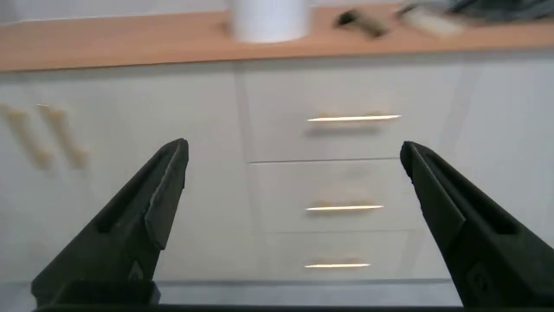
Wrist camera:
**So how far away from us is the drawer near (300, 90) in this picture? (in centimetres)**
51.5

**Estimate the actual length of the drawer near (300, 90). (in centimetres)**
38.3

